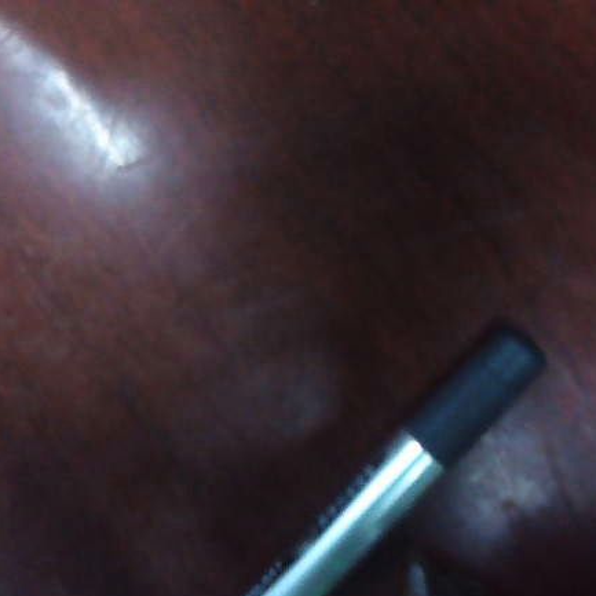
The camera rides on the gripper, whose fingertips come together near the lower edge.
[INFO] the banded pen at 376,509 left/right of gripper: Right.
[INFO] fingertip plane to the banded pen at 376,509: 6 mm.
